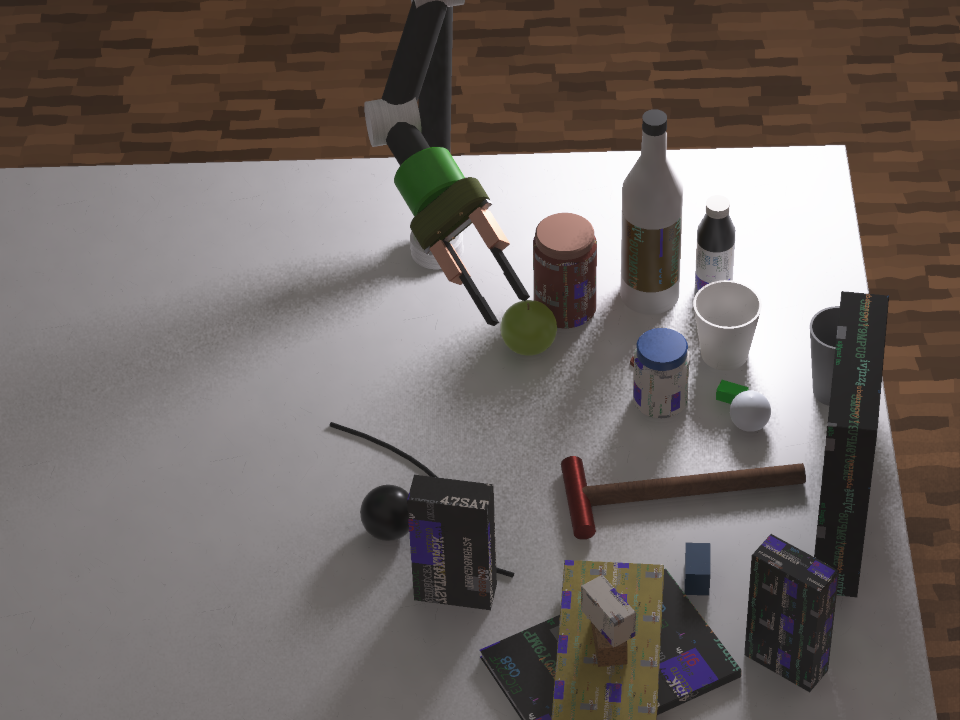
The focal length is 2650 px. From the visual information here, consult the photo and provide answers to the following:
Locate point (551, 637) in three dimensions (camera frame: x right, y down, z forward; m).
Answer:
(0.082, 0.317, 3.032)

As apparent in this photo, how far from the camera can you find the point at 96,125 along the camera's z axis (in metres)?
4.776

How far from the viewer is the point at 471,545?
2999 millimetres

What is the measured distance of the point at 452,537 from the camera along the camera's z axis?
2.995 meters

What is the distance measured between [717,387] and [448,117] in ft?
1.558

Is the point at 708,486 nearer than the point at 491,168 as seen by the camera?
Yes

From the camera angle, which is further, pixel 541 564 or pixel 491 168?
pixel 491 168

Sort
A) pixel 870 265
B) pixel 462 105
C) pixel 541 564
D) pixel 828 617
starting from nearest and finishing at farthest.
pixel 828 617, pixel 541 564, pixel 870 265, pixel 462 105

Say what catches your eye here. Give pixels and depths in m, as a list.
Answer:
- block (729, 391): 3.281 m
- jar (566, 268): 3.306 m

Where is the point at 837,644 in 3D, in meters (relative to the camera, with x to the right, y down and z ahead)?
(0.408, 0.325, 3.032)

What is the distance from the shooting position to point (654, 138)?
3219 mm

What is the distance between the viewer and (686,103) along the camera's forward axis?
15.667ft

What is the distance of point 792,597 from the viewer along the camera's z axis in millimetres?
2894

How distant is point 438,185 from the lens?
9.823 ft

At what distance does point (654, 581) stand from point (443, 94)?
64.8cm

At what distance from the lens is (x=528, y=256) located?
348.5 cm

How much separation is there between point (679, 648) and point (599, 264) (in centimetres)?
64.5

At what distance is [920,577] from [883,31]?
1.294 meters
